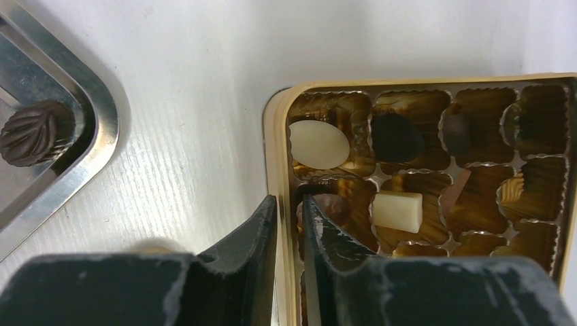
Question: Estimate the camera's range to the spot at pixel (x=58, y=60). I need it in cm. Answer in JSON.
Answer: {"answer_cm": 14.3}

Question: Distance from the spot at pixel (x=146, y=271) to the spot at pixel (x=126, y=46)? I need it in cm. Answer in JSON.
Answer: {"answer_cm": 16.3}

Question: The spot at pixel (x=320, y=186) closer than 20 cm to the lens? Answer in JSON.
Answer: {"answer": true}

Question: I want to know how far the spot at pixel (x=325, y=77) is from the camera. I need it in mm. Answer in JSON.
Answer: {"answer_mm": 184}

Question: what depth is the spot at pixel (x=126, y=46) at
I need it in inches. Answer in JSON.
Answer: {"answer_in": 6.2}

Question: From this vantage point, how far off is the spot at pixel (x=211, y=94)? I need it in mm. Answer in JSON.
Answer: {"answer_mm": 171}

